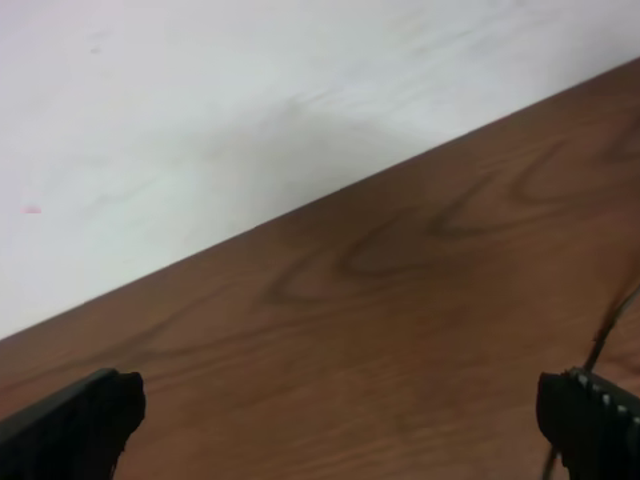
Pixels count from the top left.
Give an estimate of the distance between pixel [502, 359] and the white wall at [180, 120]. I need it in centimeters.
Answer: 36.7 centimeters
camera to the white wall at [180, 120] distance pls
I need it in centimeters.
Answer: 40.3 centimeters
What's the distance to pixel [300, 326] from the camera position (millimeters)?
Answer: 472 millimeters
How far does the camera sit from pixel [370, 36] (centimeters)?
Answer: 38.1 centimeters
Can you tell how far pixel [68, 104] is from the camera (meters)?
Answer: 0.363 meters
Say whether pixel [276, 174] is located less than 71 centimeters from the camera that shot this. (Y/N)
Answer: Y
